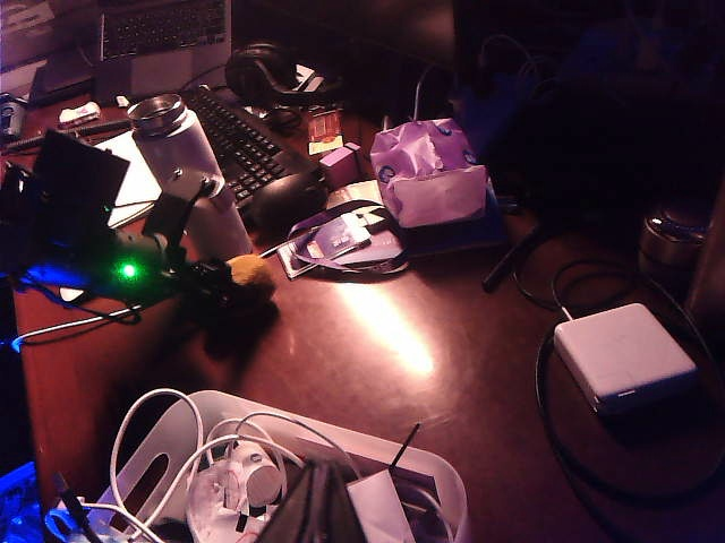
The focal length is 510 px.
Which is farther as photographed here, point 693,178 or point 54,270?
point 693,178

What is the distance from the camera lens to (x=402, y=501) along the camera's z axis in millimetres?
335

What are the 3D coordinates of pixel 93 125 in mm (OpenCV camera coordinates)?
(-540, -284, 1014)

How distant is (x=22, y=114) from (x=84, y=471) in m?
0.95

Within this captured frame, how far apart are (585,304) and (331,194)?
35.4 centimetres

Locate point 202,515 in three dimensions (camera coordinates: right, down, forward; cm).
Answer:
(-11.0, 16.2, 34.2)

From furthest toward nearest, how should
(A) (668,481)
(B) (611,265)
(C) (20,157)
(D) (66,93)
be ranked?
(D) (66,93) > (C) (20,157) > (B) (611,265) > (A) (668,481)

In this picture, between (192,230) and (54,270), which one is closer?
(54,270)

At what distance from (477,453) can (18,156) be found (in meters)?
1.01

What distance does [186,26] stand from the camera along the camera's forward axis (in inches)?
41.46

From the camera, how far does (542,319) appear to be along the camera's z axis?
19.07 inches

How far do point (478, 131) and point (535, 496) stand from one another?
1.568 ft

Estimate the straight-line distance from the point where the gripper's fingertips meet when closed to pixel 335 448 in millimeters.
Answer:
266

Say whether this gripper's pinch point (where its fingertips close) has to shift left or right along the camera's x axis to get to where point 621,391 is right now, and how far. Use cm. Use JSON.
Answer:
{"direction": "right", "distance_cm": 19.6}

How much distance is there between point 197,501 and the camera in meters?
0.35

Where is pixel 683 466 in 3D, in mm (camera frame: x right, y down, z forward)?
(221, 139, 363)

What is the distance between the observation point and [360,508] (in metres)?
0.29

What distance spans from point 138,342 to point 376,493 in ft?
1.20

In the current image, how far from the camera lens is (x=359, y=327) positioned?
0.52 meters

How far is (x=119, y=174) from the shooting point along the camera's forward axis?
39.2 centimetres

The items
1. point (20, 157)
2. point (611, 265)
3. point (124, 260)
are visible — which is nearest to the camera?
point (124, 260)

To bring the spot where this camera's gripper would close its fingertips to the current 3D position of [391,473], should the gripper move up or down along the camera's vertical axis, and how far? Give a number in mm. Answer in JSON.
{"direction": "down", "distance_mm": 94}

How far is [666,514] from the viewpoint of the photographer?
13.51 inches

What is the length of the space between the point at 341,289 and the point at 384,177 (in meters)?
0.14

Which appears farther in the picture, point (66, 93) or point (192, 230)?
point (66, 93)

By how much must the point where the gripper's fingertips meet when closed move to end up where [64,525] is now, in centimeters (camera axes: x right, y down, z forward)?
(-18.2, 12.3, 22.7)

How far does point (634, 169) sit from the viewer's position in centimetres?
60.4
